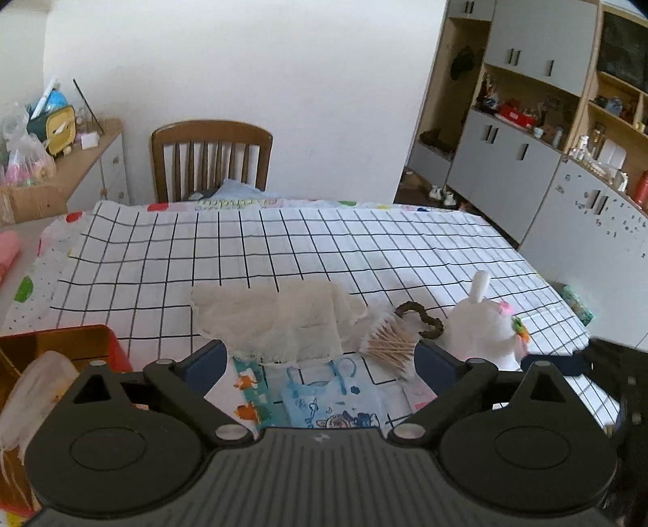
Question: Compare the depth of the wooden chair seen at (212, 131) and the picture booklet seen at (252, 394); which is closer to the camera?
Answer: the picture booklet

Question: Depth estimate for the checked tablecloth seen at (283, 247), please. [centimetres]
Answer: 48.2cm

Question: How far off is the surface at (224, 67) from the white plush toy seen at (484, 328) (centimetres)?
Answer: 113.4cm

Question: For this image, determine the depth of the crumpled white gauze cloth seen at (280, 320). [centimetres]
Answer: 32.0cm

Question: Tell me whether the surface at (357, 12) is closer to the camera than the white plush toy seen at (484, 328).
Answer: no

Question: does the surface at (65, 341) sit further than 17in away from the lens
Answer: no

